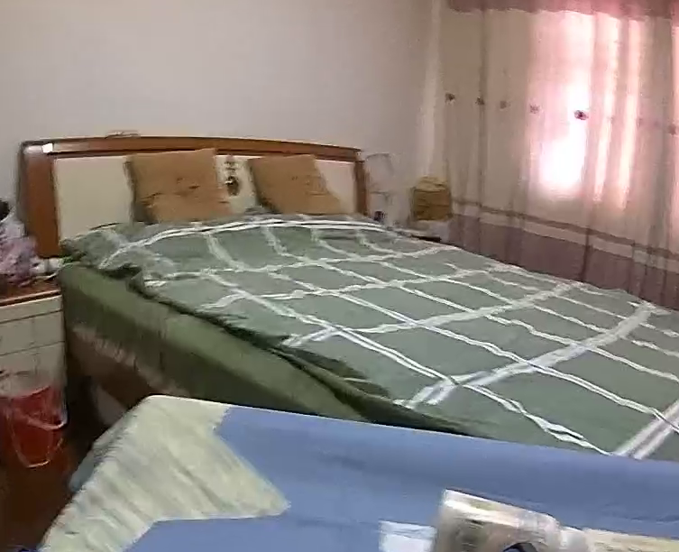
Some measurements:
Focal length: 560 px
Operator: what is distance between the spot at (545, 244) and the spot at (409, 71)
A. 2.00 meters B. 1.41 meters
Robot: B. 1.41 meters
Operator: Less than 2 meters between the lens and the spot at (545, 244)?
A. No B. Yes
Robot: A. No
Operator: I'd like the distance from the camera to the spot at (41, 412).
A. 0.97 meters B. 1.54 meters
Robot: B. 1.54 meters
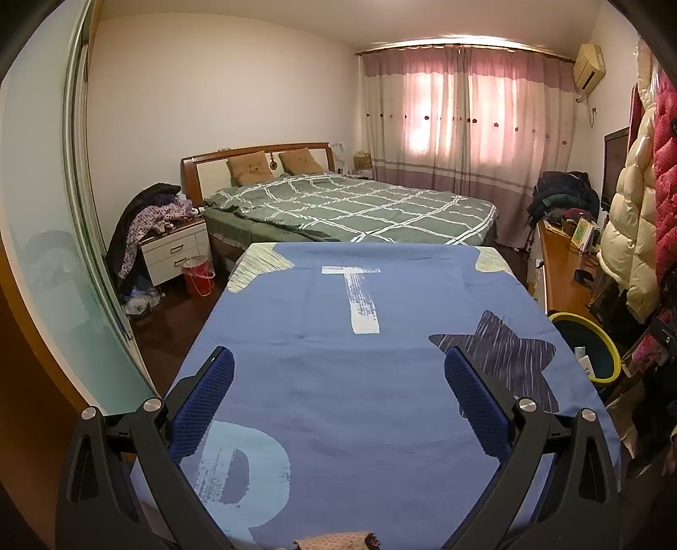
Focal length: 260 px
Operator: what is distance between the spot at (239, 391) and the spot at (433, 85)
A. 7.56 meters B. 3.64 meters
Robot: B. 3.64 meters
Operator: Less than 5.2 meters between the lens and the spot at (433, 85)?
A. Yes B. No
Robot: A. Yes
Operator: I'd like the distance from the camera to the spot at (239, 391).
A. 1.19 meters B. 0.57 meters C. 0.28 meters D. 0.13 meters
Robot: C. 0.28 meters
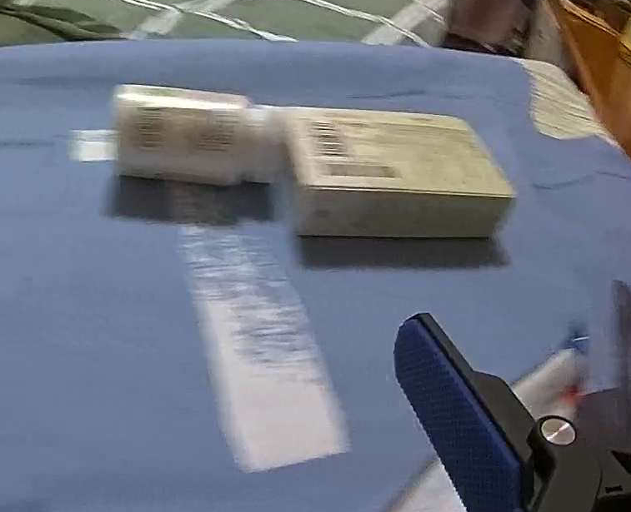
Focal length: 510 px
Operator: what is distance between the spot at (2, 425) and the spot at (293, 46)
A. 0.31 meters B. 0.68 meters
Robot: A. 0.31 meters
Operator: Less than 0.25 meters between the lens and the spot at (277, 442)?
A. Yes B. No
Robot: A. Yes
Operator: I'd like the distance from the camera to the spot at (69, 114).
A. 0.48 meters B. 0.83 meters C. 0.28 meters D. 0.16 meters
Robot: C. 0.28 meters
